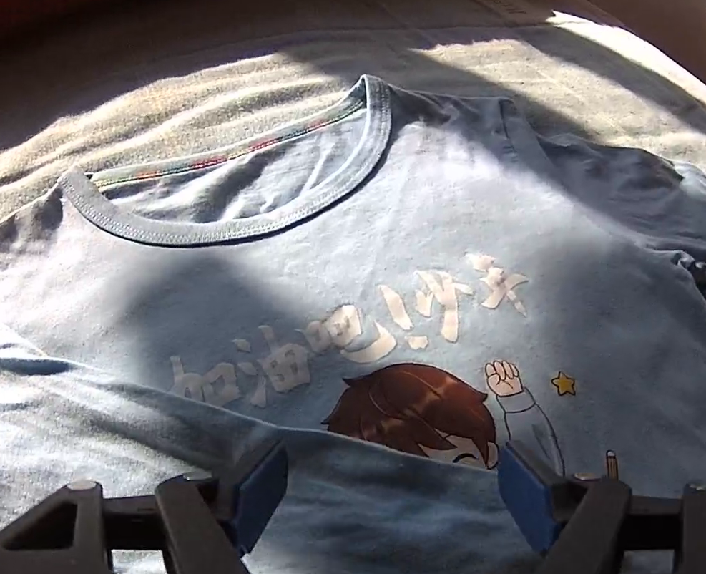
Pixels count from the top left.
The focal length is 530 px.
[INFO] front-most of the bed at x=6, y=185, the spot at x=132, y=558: the spot at x=132, y=558
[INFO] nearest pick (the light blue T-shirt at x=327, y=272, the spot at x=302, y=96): the light blue T-shirt at x=327, y=272
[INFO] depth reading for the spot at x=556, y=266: 248 millimeters
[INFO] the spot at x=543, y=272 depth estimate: 244 millimeters
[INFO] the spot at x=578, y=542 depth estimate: 70 millimeters
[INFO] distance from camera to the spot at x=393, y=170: 286 millimeters
